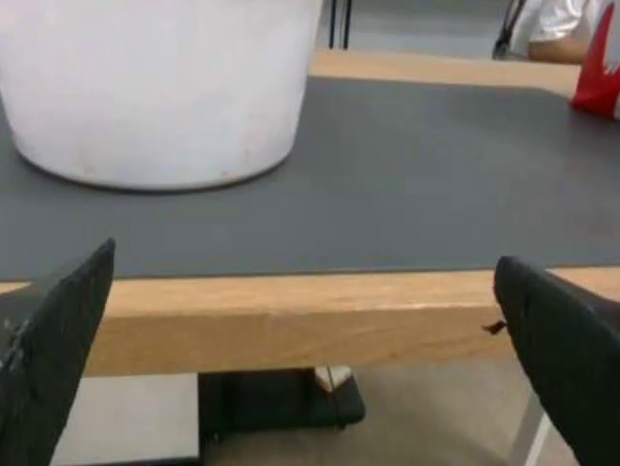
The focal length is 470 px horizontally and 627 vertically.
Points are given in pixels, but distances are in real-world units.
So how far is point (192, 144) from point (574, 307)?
21.3 centimetres
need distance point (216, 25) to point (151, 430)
94.8 centimetres
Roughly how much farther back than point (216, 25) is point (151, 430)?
78.6 centimetres
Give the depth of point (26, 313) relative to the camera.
8.4 centimetres
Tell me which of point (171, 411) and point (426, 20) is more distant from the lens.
point (426, 20)
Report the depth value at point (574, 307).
9.7 centimetres
